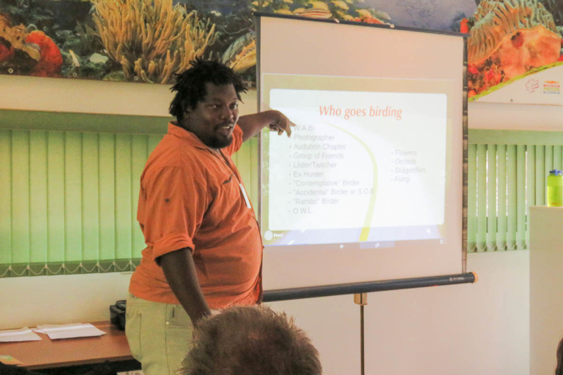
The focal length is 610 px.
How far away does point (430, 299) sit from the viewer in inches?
134

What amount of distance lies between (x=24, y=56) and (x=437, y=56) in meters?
1.77

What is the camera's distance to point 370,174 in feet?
8.44

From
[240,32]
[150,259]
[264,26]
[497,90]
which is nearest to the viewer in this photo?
[150,259]

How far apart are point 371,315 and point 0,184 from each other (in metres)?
1.92

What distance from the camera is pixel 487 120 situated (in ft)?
11.2

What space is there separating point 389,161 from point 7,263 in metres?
1.69

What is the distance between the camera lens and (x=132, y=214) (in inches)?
110

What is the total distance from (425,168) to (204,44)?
44.6 inches

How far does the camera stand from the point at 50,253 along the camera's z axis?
267 centimetres

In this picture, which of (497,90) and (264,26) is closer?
(264,26)

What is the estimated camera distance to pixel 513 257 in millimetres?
3607

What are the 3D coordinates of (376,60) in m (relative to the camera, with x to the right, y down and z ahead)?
(0.41, -0.54, 2.60)

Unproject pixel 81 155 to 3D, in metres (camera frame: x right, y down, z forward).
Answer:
(-0.89, -0.14, 2.71)

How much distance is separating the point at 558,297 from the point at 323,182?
1.61 metres

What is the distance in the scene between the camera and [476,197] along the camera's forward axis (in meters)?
3.44

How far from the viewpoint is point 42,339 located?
252 centimetres

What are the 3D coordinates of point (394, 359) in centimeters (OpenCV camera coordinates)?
(61, 94, 333)

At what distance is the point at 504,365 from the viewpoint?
3.62m

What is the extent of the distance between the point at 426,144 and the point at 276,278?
34.8 inches

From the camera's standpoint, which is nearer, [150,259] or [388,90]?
[150,259]

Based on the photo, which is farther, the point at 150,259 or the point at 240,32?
the point at 240,32

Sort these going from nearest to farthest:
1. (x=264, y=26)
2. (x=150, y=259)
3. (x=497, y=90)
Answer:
(x=150, y=259) < (x=264, y=26) < (x=497, y=90)
